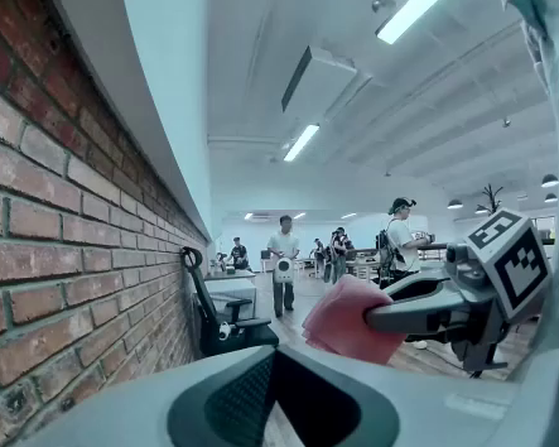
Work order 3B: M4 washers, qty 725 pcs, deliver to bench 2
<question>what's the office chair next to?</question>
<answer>The office chair is next to the brick wall.</answer>
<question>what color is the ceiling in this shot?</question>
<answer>The ceiling is white.</answer>
<question>Please give distance of the surface at (260, 91) from the point at (346, 317). Roughly is fine. Say it as you would aloud.</question>
<answer>Three hundred twenty-four centimetres</answer>
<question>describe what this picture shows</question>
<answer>A wide-angle view of a large, bright room with a brick wall on the left, several people standing in the background, and a robotic gripper with a black-and-white marker cube in the foreground.</answer>
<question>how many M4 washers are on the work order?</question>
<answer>The work order lists 725 pcs.</answer>
<question>I want to know how far the surface at (302, 92) is from the camera. Roughly is fine. Say it as you would aloud.</question>
<answer>Two hundred forty-three centimetres</answer>
